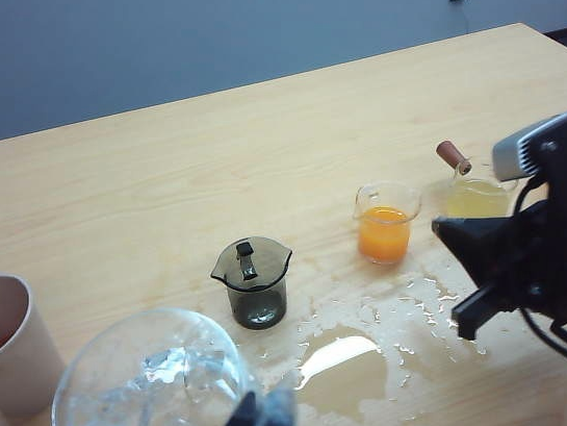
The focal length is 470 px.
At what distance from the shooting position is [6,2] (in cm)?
145.1

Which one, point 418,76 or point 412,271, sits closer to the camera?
point 412,271

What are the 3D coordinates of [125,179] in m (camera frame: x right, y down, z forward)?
(-0.189, -0.040, 0.578)

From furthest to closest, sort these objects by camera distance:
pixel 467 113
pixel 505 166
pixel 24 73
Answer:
pixel 24 73 > pixel 467 113 > pixel 505 166

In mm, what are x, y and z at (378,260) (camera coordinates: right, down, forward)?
(92, 47, 456)

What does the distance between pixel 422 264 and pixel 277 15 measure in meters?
1.53

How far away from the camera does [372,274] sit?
0.45 metres

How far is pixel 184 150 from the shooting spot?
2.017 ft

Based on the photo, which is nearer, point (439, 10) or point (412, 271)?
point (412, 271)

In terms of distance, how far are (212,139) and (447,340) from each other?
0.39 m

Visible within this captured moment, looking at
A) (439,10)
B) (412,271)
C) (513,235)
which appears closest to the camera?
(513,235)

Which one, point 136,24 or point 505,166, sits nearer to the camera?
point 505,166

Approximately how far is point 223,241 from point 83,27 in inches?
53.47

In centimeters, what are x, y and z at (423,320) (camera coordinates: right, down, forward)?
(12.4, 9.4, 40.9)

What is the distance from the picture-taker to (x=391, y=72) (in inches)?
28.95

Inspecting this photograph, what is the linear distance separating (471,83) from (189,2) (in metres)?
1.21

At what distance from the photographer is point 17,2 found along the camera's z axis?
57.44 inches

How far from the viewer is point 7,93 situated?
1.63 metres

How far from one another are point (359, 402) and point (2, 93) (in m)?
1.70

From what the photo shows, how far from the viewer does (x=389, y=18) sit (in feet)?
6.55

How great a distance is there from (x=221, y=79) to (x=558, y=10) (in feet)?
5.69

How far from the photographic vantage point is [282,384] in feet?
1.23

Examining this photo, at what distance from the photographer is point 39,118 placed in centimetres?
171.8
